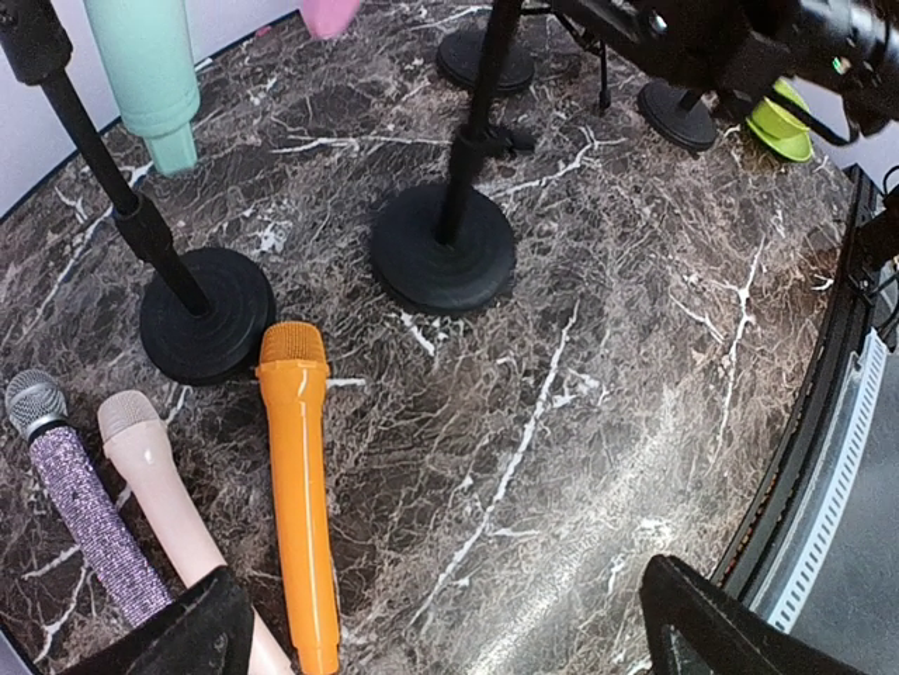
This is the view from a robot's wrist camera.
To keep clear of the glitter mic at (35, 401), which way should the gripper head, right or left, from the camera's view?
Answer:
Right.
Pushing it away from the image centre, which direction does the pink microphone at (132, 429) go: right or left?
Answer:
Left.
